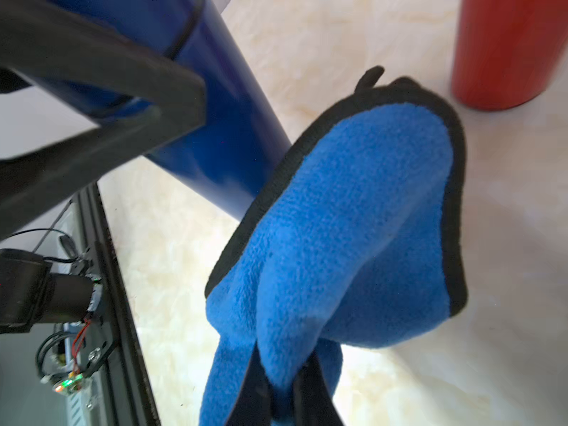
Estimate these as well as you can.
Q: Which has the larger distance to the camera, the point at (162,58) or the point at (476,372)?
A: the point at (476,372)
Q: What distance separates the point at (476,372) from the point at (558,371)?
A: 4.3 cm
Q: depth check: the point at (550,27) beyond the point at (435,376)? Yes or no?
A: no
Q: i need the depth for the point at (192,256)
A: 32.6 cm
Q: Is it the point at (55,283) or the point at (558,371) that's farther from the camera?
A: the point at (55,283)
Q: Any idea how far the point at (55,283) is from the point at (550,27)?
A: 54.2 cm
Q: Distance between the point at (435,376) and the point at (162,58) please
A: 24.1 cm
